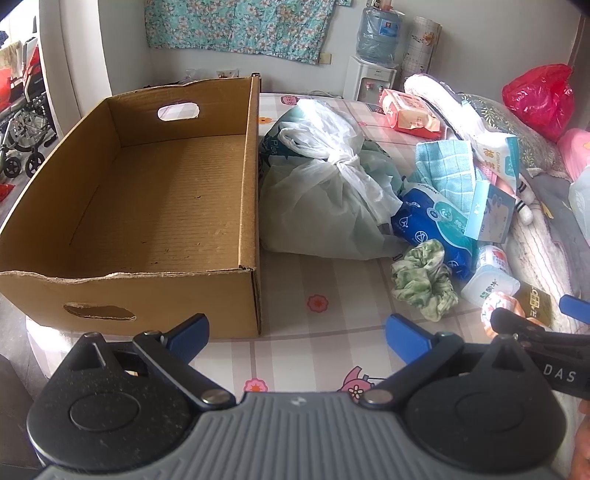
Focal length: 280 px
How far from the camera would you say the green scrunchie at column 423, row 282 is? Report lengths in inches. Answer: around 9.7 inches
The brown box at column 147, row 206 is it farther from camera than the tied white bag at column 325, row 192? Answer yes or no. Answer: yes
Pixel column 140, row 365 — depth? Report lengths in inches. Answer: around 3.2 inches
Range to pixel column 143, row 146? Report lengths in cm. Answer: around 41.9 centimetres
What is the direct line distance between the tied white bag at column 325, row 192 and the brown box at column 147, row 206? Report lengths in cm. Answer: around 24.0 centimetres
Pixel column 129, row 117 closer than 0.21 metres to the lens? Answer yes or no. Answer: no
